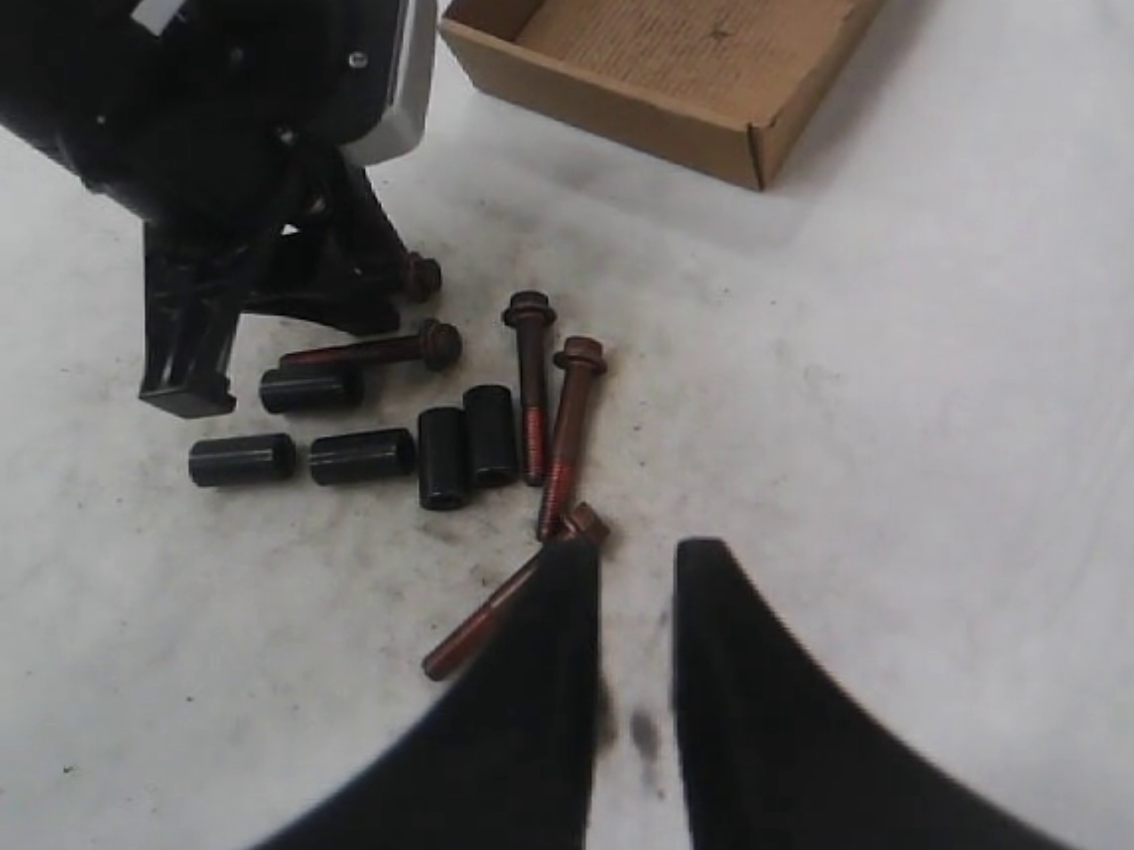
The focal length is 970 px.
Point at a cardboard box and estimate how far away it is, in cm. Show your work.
Location: (686, 26)
Endpoints: (449, 48), (854, 48)
Size in the image = 854 - 449 = 405 px
Real size ≈ 16.9 cm
Depth = focal length · real size / size in the image = 970 · 16.9 / 405 = 40.5 cm
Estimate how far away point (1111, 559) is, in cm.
29.5
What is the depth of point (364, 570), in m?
0.343
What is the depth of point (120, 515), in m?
0.374
